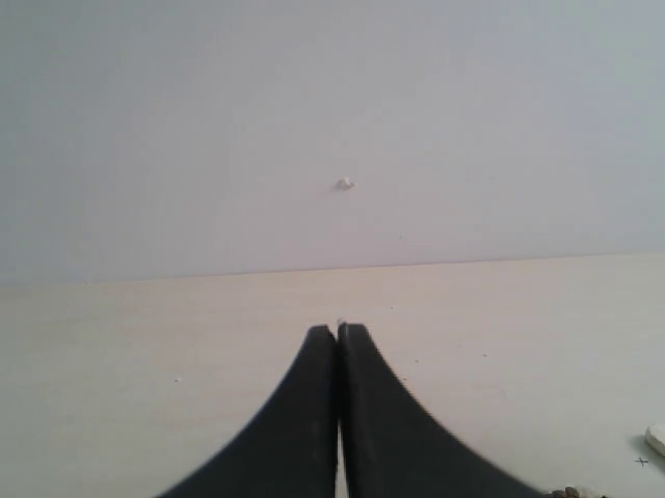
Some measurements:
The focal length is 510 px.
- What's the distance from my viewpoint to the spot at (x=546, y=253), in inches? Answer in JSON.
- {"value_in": 30.7}
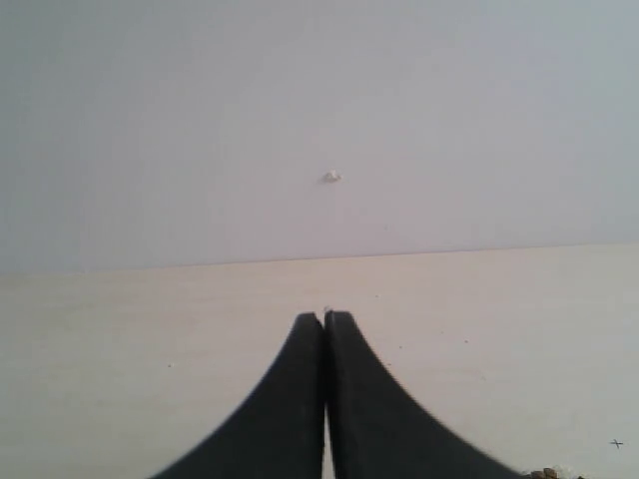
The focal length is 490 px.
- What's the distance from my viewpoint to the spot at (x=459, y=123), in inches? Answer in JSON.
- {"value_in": 26.7}
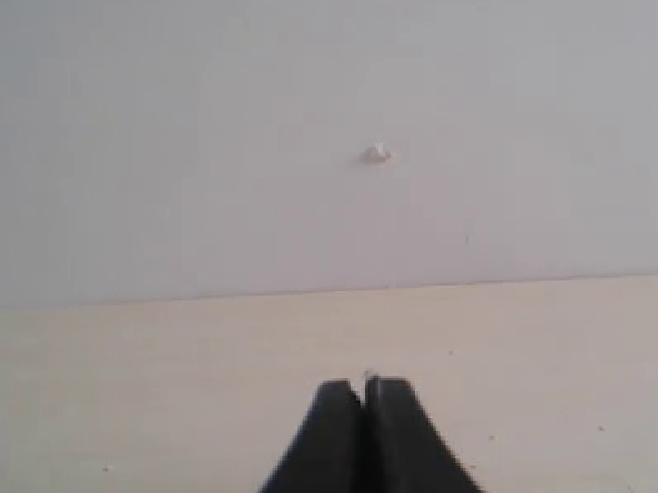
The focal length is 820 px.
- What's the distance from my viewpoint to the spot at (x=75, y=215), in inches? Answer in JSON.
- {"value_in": 26.0}
